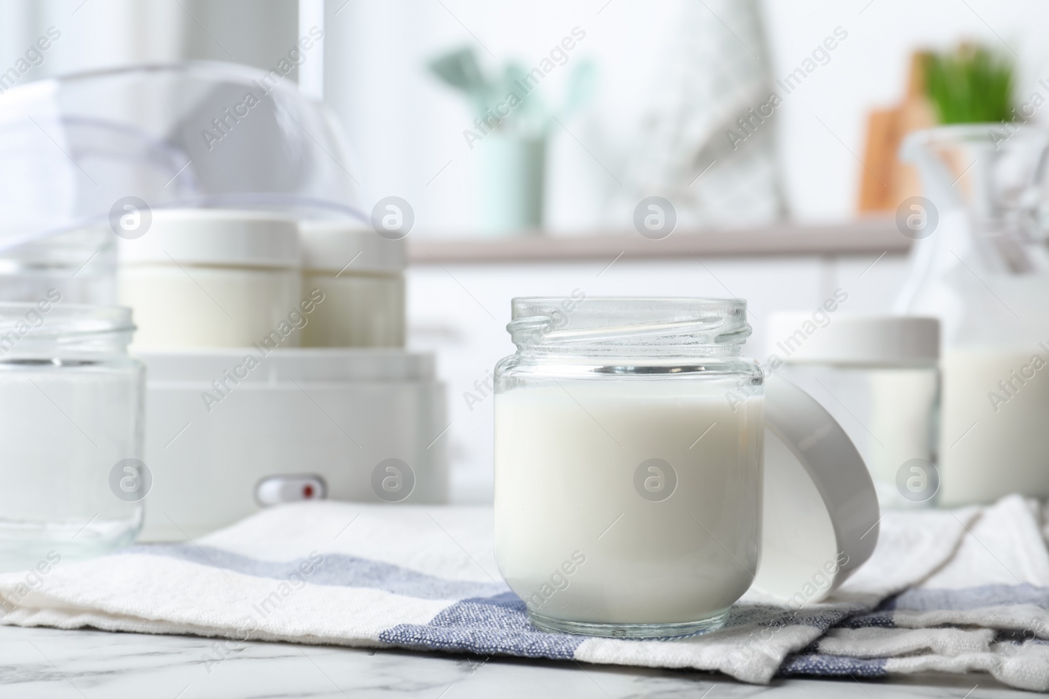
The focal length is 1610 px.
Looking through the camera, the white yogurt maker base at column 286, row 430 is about 615 millimeters away.
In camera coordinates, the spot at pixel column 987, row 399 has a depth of 672 millimeters.
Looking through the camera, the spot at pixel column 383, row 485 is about 639 millimeters away.
